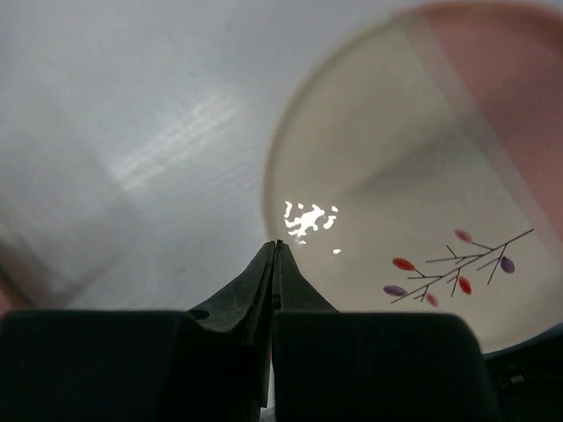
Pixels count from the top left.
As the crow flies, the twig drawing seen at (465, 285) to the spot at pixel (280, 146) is 152 millimetres.
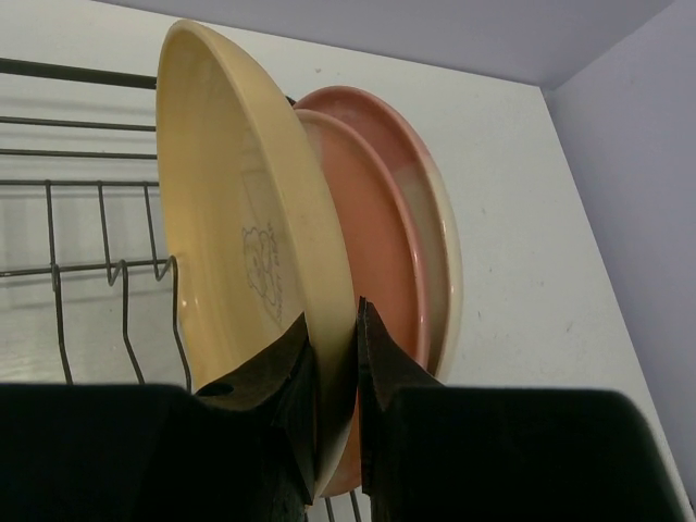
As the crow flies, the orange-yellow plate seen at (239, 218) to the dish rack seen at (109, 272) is 153 millimetres.
